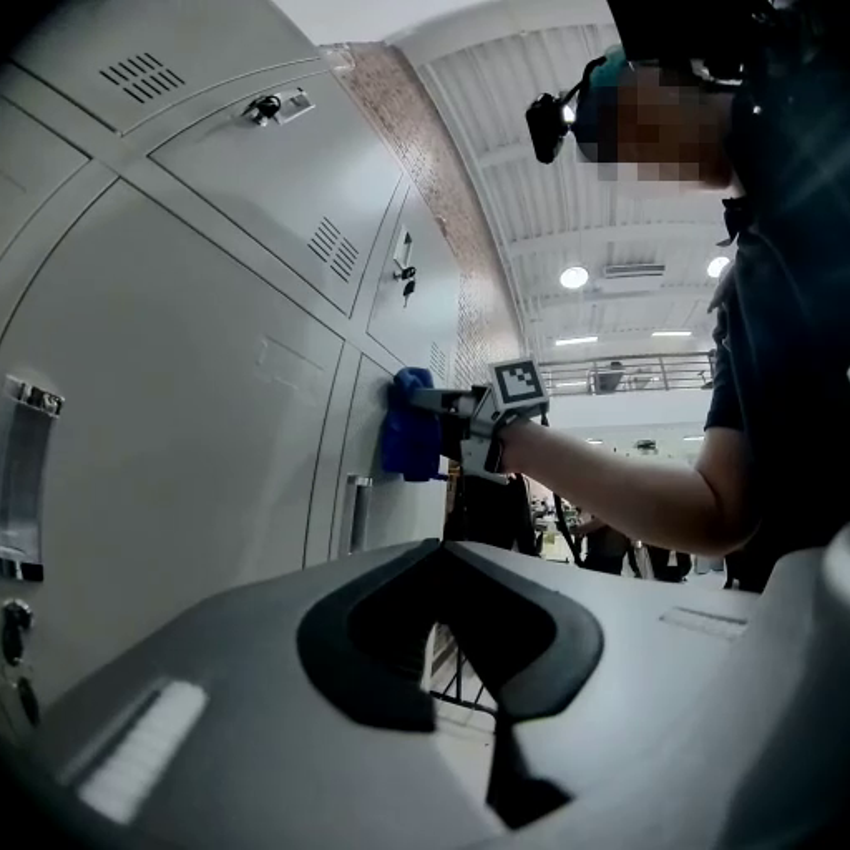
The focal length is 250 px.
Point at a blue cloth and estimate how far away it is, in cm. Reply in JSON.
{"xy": [412, 435], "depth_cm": 35.2}
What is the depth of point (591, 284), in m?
4.205
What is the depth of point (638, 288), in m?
3.895
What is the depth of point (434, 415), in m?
0.356
